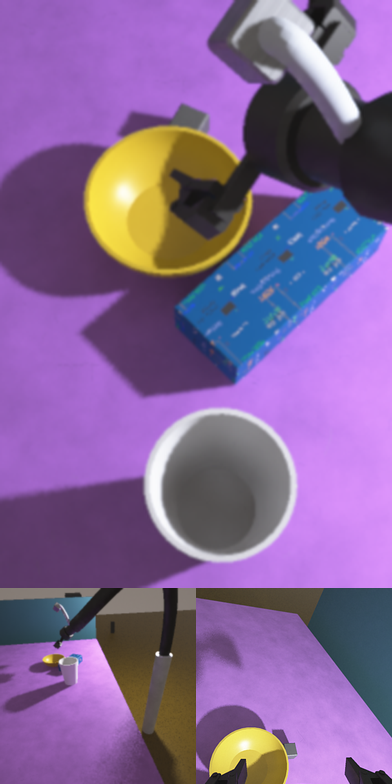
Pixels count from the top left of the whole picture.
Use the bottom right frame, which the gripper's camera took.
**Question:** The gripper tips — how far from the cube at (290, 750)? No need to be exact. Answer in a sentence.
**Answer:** The cube at (290, 750) is 0.12 m away.

